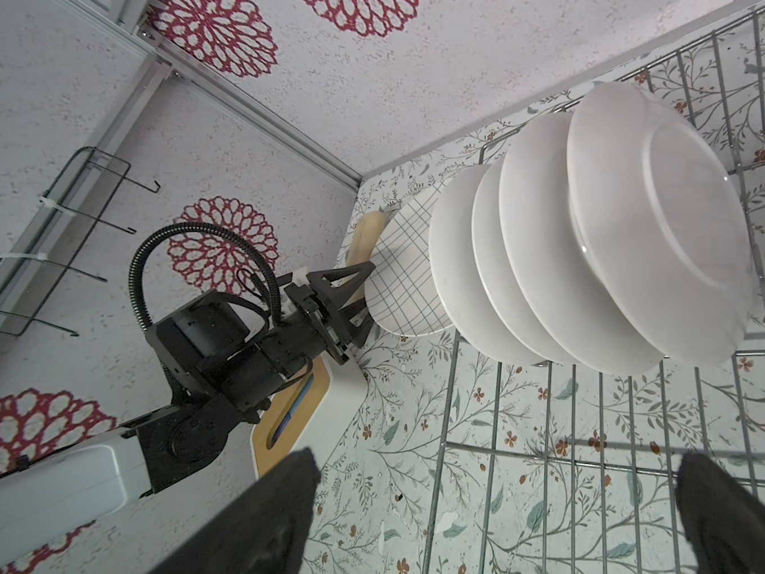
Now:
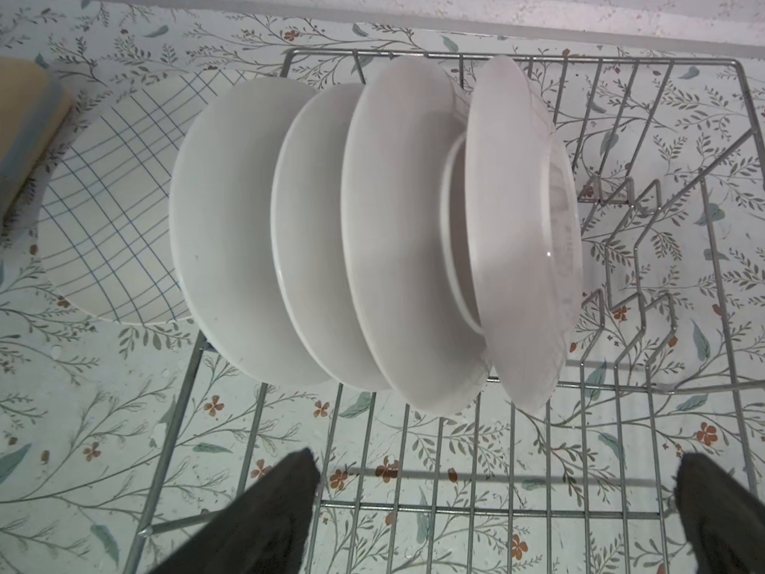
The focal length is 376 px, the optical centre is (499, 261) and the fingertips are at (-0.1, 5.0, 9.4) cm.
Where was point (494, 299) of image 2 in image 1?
[610, 262]
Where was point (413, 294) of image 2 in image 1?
[558, 272]
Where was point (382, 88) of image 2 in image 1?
[522, 141]
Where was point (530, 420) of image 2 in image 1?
[729, 396]
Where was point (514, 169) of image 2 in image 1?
[613, 162]
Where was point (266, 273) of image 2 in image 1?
[479, 282]
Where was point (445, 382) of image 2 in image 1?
[618, 349]
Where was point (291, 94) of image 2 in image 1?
[480, 171]
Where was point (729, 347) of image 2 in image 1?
out of view
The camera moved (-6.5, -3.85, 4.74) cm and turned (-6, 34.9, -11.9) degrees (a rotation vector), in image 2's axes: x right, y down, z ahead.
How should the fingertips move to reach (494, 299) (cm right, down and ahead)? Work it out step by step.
Match in image 1: (610, 262)
Lens distortion: small
With the camera's turn undone = (610, 262) rotated by (6, -34.9, 11.9) degrees = (377, 220)
Parallax in x = 377 - 494 = -117 px
Pixels from centre = 377 - 499 = -122 px
Depth = (focal length × move right - pixels from centre × move ahead) / parallax = (376 × (-6.5) - (-122) × 4.74) / (-117) = (-2444 - (-578.28)) / (-117) = -1865.72 / (-117) = 15.9 cm
Right of the camera = (x - centre x) × depth / focal length = (494 - 499) × 15.9 / 376 = -0.2 cm
Down from the camera = (y - centre y) × depth / focal length = (299 - 261) × 15.9 / 376 = 1.6 cm
Offset = (right, down, depth) - fingertips = (-0.2, 1.6, 15.9) - (-0.1, 5.0, 9.4) = (-0.1, -3.4, 6.5) cm
Between the fingers? no
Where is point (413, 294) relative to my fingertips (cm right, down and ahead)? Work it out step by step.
Match in image 1: (558, 272)
Lens distortion: small
With the camera's turn undone = (558, 272) rotated by (6, -34.9, 11.9) degrees = (318, 218)
Parallax in x = 318 - 413 = -95 px
Pixels from centre = 318 - 499 = -181 px
Depth = (focal length × move right - pixels from centre × move ahead) / parallax = (376 × (-6.5) - (-181) × 4.74) / (-95) = (-2444 - (-857.94)) / (-95) = -1586.06 / (-95) = 16.7 cm
Right of the camera = (x - centre x) × depth / focal length = (413 - 499) × 16.7 / 376 = -3.8 cm
Down from the camera = (y - centre y) × depth / focal length = (294 - 261) × 16.7 / 376 = 1.5 cm
Offset = (right, down, depth) - fingertips = (-3.8, 1.5, 16.7) - (-0.1, 5.0, 9.4) = (-3.7, -3.5, 7.3) cm
Between the fingers? no
